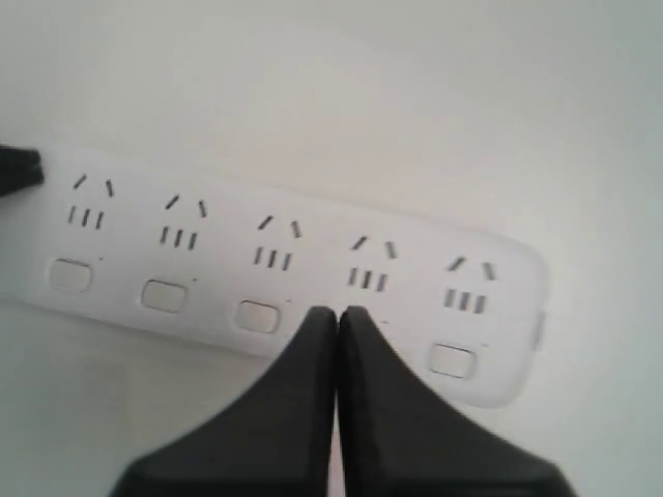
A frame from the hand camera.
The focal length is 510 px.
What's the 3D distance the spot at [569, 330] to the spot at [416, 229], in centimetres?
8.5 centimetres
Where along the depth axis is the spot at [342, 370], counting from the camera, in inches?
3.9 inches
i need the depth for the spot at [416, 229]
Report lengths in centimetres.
22.8 centimetres
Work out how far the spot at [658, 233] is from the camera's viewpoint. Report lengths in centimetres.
23.8 centimetres
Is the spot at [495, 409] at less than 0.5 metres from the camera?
yes
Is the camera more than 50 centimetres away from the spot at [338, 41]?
no
